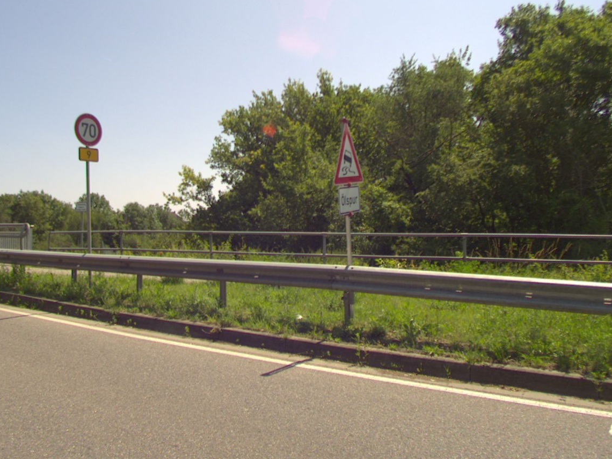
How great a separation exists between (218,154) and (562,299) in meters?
27.5

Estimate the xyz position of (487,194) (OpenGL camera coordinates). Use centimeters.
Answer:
(595, 114, -1896)

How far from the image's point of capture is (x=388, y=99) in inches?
1078

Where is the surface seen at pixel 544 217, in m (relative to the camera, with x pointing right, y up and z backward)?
(9.41, 0.51, -23.08)

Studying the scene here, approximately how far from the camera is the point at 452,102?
2336cm

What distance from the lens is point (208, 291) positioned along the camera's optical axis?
30.5 ft

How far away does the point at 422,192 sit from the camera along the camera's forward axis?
2025 centimetres

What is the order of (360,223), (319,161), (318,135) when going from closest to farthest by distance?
1. (360,223)
2. (319,161)
3. (318,135)

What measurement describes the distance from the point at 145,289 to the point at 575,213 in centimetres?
1502

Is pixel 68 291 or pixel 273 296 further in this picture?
pixel 68 291

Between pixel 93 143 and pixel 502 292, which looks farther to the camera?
pixel 93 143

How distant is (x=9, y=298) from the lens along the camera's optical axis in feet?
31.7

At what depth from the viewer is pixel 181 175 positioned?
27.6 metres

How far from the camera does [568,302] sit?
568 cm

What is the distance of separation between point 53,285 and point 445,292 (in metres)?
7.14

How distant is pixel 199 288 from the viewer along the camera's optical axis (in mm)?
9930

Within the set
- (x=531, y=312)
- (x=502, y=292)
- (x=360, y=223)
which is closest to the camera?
(x=502, y=292)

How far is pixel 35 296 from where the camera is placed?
9.30 metres

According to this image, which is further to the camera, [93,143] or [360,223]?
[360,223]

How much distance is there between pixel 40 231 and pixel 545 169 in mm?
67006

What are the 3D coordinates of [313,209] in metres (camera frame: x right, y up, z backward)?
(0.25, 0.75, -20.46)

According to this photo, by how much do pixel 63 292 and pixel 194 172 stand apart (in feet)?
65.0

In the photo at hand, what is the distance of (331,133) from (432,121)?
5428 mm
